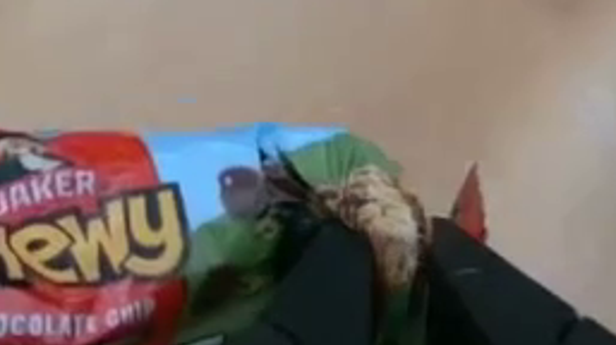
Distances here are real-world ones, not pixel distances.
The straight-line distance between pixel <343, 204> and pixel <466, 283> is 0.02 m.
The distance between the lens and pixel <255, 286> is 0.09 m.
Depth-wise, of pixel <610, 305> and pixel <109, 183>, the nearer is pixel <109, 183>.
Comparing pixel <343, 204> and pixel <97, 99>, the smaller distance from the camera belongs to pixel <343, 204>.
